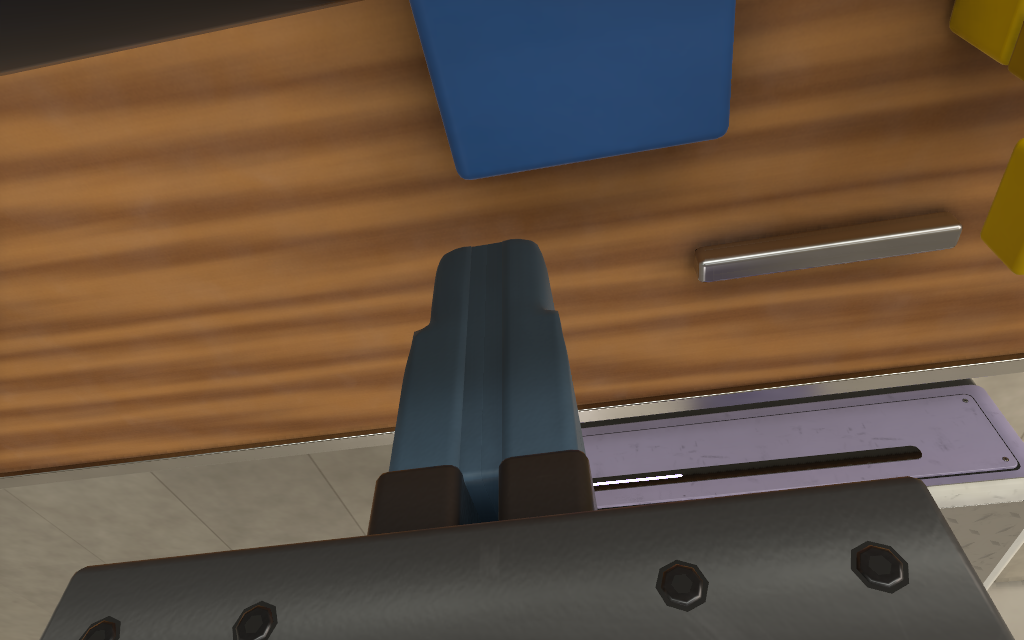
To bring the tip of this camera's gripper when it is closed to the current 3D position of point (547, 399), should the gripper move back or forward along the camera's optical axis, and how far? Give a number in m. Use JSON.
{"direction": "back", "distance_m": 0.045}

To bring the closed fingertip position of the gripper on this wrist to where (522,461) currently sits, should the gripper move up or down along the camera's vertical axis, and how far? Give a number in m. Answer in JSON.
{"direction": "down", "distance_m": 0.019}

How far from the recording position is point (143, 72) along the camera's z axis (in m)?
0.376

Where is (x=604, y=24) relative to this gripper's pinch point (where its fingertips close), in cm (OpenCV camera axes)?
(4.7, -14.6, 17.8)

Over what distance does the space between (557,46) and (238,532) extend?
8.793 ft

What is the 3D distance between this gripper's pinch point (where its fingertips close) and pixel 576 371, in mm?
434

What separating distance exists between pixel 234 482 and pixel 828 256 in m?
2.305

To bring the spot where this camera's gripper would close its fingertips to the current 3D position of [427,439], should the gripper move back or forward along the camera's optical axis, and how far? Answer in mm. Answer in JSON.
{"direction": "back", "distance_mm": 46}

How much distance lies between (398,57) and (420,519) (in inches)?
13.78

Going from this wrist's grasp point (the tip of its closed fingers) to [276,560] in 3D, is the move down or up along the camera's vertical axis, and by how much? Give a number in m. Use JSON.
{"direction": "down", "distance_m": 0.028}

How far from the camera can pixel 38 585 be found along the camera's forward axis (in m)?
2.861

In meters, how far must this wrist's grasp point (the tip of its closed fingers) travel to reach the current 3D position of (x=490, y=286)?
0.023

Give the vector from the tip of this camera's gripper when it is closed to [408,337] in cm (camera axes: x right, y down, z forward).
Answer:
(-8.7, 1.6, 39.8)

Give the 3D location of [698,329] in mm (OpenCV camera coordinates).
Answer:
(157, 8, 523)

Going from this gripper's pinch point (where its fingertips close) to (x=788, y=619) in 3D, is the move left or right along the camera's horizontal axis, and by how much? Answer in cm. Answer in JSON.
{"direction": "right", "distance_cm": 2.6}

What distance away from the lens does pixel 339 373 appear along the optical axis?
0.561m

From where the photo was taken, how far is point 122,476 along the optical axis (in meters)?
2.248

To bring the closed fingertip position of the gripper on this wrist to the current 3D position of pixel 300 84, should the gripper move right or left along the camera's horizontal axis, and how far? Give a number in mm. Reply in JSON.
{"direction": "left", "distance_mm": 128}

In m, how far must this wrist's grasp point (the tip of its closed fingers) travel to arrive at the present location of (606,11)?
0.235

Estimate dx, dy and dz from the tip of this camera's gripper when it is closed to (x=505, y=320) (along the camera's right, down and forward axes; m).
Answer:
(0.000, 0.001, -0.031)
